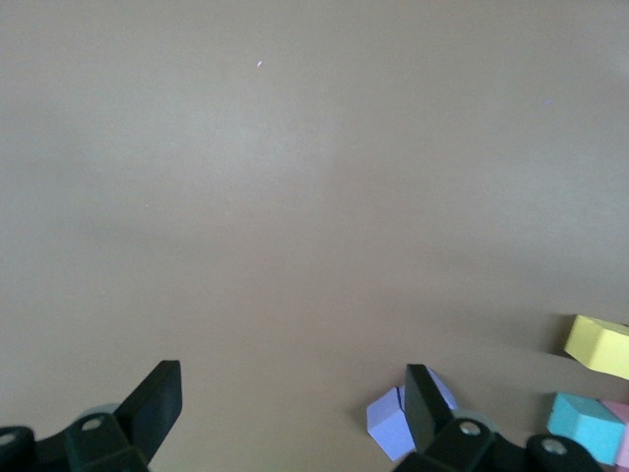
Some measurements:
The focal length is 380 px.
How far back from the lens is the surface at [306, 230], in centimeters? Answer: About 58.2 cm.
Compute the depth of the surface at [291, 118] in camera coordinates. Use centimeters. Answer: About 56.3 cm.
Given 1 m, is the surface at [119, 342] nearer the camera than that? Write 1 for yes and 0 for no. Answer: 1
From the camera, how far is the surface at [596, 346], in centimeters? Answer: About 49.4 cm.
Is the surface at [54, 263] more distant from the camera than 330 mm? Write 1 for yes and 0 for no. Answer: 1
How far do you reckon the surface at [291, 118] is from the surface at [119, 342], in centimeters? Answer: About 47.6 cm.
